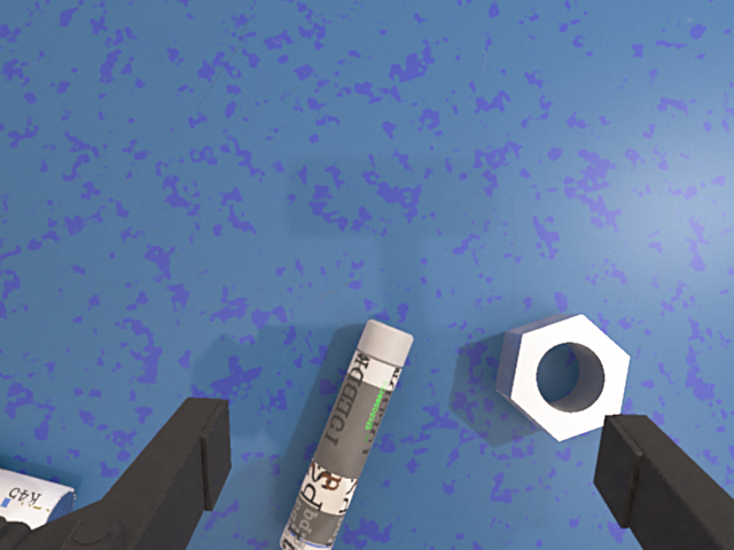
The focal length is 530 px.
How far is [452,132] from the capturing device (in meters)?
0.21

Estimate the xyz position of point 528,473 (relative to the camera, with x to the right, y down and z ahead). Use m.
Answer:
(0.062, 0.076, 0.201)

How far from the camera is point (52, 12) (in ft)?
0.66

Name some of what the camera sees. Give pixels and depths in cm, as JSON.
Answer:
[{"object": "nut", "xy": [590, 385], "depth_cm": 19.3}, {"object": "marker", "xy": [346, 439], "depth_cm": 18.1}]

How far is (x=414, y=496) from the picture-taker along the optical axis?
19.8 cm

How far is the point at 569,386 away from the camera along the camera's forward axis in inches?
8.00

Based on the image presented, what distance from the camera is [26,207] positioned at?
0.647ft

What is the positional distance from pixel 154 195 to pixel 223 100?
0.148ft

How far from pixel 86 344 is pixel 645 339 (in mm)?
214

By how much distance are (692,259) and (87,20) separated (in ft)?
0.83

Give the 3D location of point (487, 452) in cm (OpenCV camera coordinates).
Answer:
(4.6, 6.8, 20.1)

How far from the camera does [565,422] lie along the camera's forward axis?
0.597ft

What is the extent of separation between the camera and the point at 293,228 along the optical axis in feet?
0.66

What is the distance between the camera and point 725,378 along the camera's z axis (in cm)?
20.6

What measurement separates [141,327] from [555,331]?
15.1 centimetres
